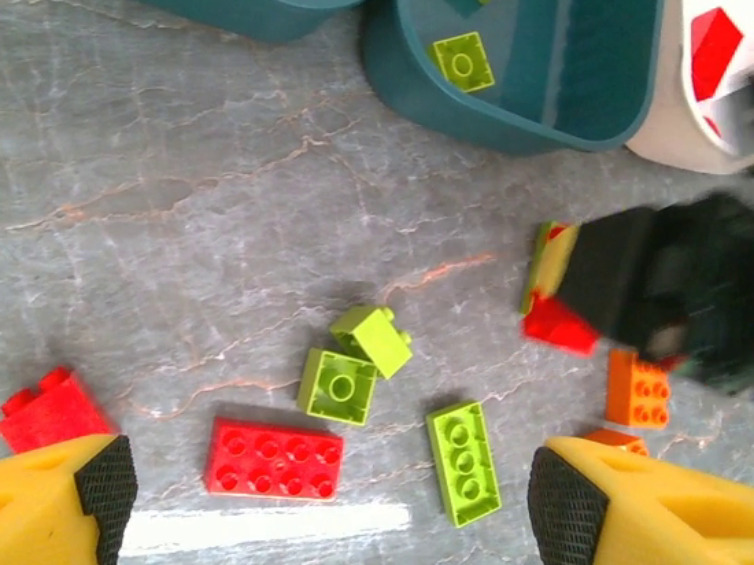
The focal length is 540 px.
To bring the lime-green square plastic brick at (458, 431) horizontally closer to the green brick at (336, 390), is moving it leftward in the image the wrong way?
a. no b. yes

a

Which object has less sideways clearance from the picture's left border, the lime-green square plastic brick at (458, 431) or the red block at (257, 460)?
a. the lime-green square plastic brick b. the red block

b

